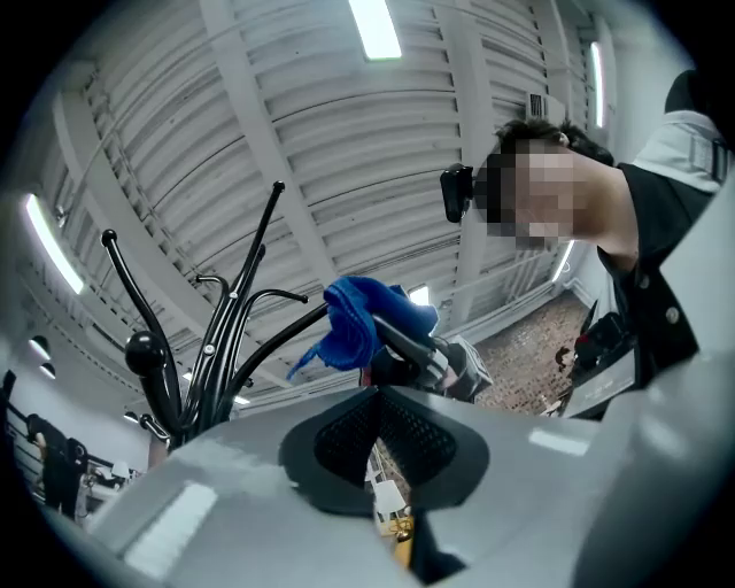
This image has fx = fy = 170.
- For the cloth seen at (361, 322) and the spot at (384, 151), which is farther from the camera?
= spot at (384, 151)
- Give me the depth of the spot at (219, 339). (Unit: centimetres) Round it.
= 17
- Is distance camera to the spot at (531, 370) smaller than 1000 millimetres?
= no
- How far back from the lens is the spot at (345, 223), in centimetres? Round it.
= 156
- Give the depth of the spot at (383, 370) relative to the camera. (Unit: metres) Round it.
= 0.19
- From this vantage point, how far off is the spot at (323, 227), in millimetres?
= 1529
